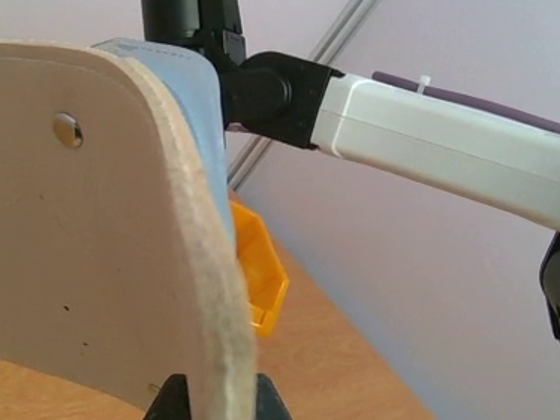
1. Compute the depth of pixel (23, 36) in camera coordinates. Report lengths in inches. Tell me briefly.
Pixel (23, 36) appears at a camera distance of 25.0 in.
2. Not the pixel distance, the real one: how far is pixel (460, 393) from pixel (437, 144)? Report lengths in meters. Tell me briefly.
Measured point to point, pixel (460, 393) and pixel (437, 144) are 0.534 m apart.
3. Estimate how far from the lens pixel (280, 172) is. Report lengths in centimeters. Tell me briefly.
From where the picture was taken, pixel (280, 172) is about 102.3 cm away.
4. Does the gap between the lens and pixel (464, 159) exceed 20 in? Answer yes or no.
No.
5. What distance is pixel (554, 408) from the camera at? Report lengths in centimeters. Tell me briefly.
From the lens, pixel (554, 408) is about 75.8 cm away.
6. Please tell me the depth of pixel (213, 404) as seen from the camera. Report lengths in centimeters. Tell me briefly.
The depth of pixel (213, 404) is 7.0 cm.
